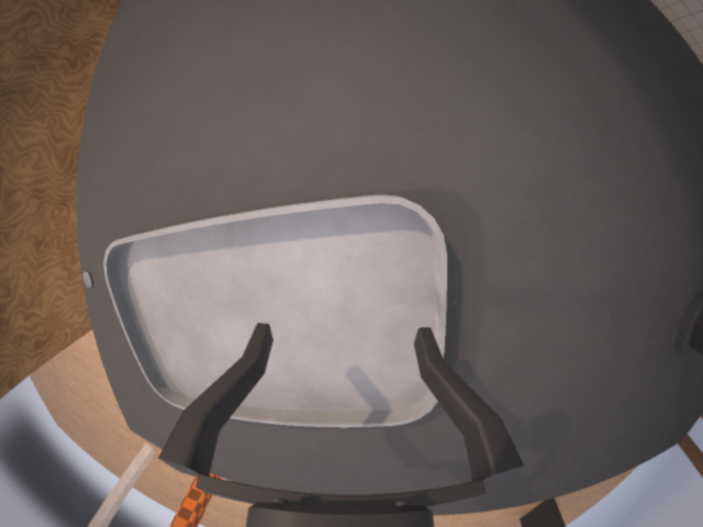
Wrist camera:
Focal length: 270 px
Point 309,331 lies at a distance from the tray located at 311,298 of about 2.5 cm.
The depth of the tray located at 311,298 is 17.1 cm.
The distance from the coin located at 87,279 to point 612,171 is 48.1 cm.
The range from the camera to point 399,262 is 16.0 cm.
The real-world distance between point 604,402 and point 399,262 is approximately 31.7 cm.
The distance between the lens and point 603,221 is 14.1 cm.
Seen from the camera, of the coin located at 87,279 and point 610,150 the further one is the coin located at 87,279.
